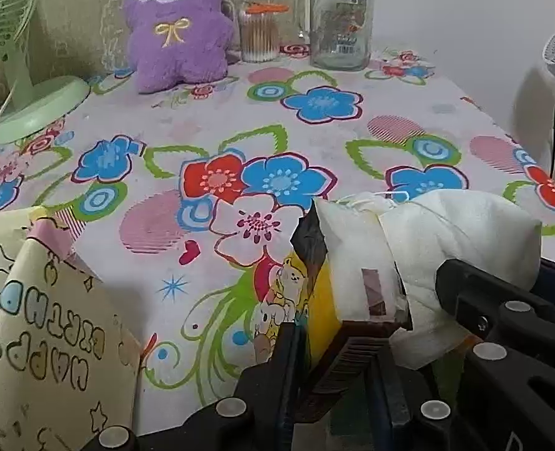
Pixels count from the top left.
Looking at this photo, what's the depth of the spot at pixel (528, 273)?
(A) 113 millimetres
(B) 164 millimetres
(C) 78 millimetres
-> (A)
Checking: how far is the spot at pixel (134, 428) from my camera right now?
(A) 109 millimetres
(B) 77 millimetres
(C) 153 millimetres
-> (C)
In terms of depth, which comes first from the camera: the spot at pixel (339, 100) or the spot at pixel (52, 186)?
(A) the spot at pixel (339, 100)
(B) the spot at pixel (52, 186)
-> (B)
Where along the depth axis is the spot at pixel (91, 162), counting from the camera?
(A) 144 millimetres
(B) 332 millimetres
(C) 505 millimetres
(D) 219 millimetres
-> (B)
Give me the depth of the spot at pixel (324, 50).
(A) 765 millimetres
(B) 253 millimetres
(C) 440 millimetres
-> (C)
